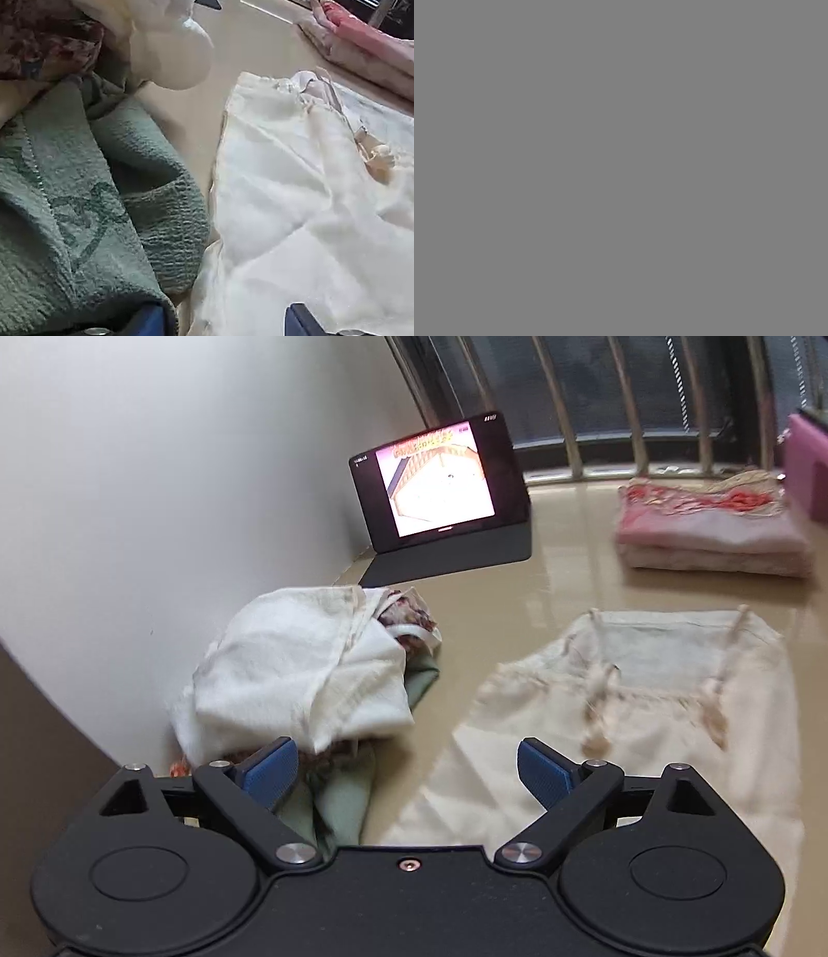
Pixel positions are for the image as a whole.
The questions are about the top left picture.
How far does the camera sit from the cream strappy garment located at (340, 224)?
(A) 141 mm
(B) 268 mm
(C) 508 mm
(D) 74 mm
(B)

I need the depth offset of the surface at (391, 165) relative to the surface at (35, 76), please.
(A) 94 mm
(B) 173 mm
(B)

From where the camera is, is the beige table located at (265, 35) the more distant one compared to the surface at (139, 114)?
(A) No
(B) Yes
(B)

distance from the cream strappy garment located at (340, 224) to the beige table located at (265, 35)?
(A) 72 mm
(B) 330 mm
(C) 705 mm
(D) 154 mm
(B)

Depth order question: does the surface at (228, 194) come after the surface at (60, 151) going away from the camera?
(A) No
(B) Yes
(B)

